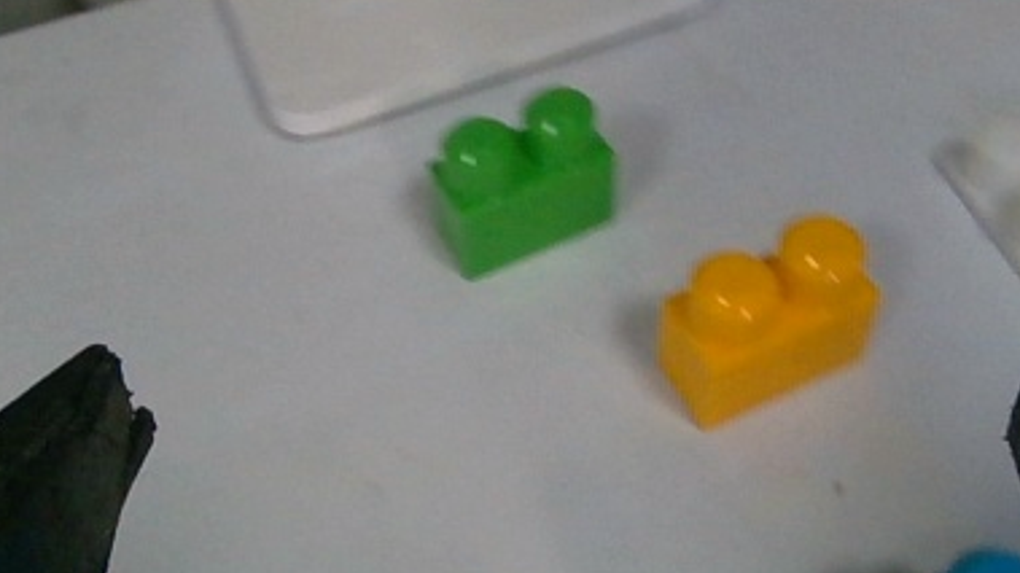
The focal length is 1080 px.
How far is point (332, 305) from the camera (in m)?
0.429
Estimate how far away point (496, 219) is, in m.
0.408
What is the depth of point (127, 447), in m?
0.100
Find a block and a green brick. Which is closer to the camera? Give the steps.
Block: pixel (757, 324), depth ≈ 34.2 cm
Green brick: pixel (518, 189), depth ≈ 40.5 cm
Depths: 34.2 < 40.5
Answer: block
